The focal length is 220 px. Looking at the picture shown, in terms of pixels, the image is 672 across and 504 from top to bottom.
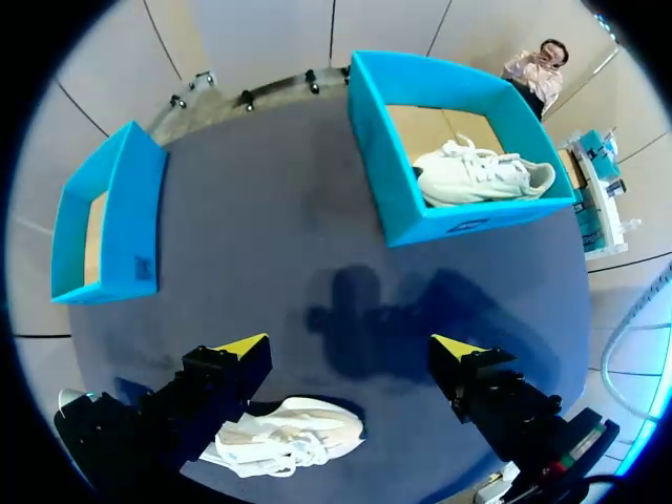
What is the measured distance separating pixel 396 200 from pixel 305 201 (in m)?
0.15

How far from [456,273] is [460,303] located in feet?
0.17

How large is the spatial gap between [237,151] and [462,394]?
44.3cm

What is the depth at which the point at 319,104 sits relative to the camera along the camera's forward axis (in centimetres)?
36.4

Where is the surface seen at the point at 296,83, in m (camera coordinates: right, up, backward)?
(-0.420, 1.351, -1.278)

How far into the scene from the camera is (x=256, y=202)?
1.055 ft

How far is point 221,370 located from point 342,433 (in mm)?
245

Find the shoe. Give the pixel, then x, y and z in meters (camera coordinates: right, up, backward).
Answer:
[285, 435], at (-0.081, -0.219, -0.199)

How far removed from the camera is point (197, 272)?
29.5 cm

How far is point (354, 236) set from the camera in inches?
12.86

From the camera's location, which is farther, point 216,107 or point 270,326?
point 216,107

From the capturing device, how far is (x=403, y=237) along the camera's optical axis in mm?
271

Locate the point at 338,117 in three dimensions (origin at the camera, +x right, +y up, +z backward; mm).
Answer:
(-24, 271, -362)

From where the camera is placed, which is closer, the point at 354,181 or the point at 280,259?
the point at 280,259

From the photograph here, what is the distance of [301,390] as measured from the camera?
0.28 metres

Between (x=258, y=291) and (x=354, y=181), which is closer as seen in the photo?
(x=258, y=291)

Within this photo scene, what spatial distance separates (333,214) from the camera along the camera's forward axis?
32.9cm

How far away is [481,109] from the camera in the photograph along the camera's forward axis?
0.38m
